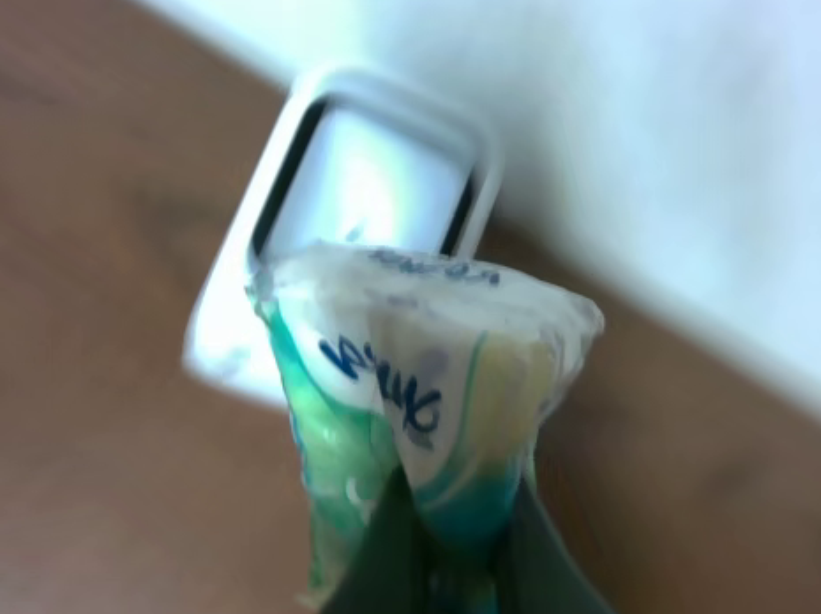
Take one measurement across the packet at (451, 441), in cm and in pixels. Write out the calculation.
Physical size: about 5.1 cm
Edge pixels: (416, 253), (474, 559)
Size in pixels = sqrt((474 - 416)^2 + (559 - 253)^2) = 311 px
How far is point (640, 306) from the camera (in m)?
0.357
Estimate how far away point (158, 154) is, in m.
0.285
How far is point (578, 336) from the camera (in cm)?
8.9
